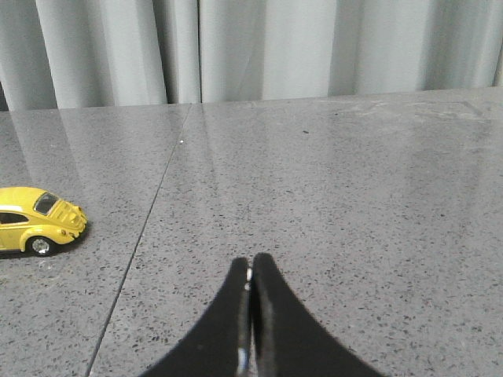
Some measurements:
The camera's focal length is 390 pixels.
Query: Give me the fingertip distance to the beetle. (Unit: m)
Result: 0.217
